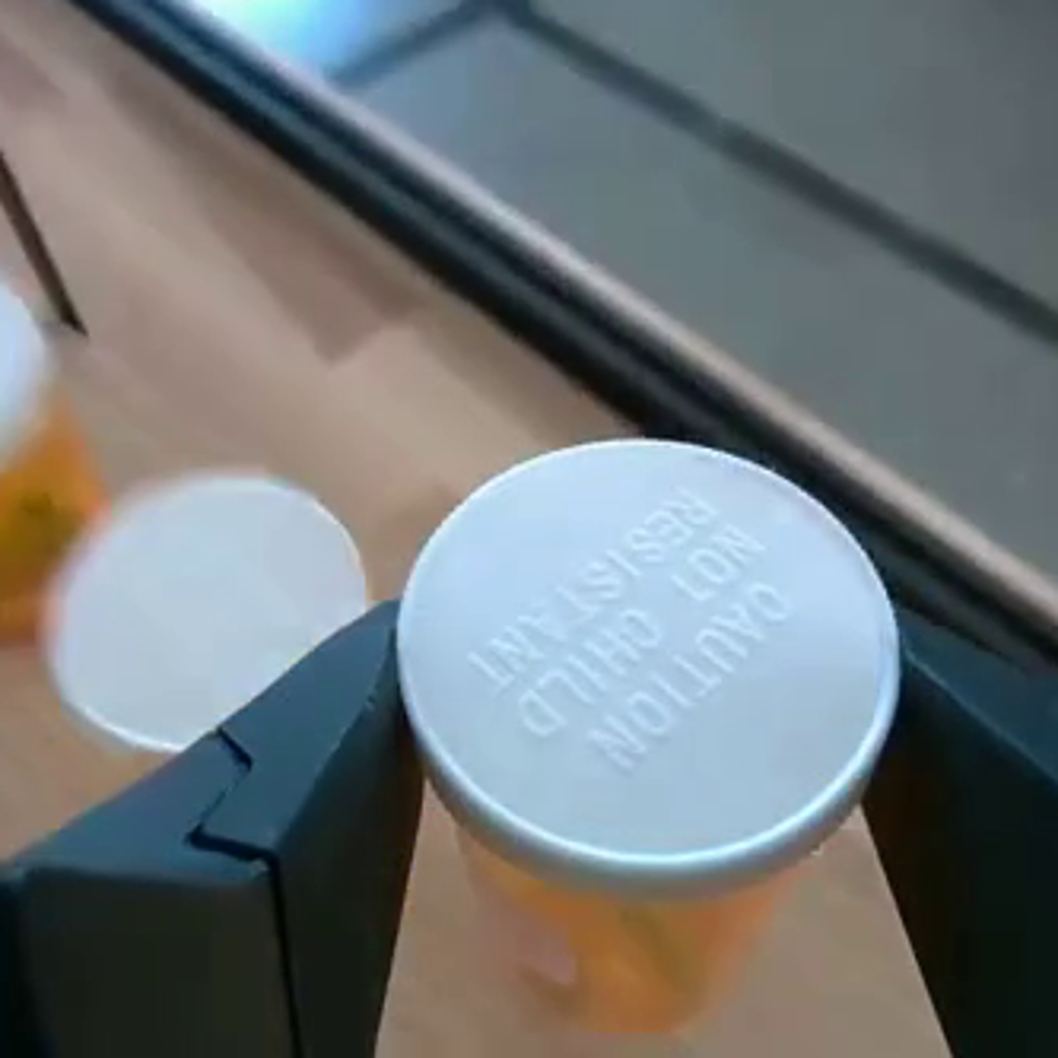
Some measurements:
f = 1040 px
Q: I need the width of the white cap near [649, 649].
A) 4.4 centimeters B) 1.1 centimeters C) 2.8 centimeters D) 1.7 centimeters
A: A) 4.4 centimeters
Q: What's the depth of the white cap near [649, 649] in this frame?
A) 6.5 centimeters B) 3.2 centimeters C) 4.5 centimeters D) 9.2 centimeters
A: D) 9.2 centimeters
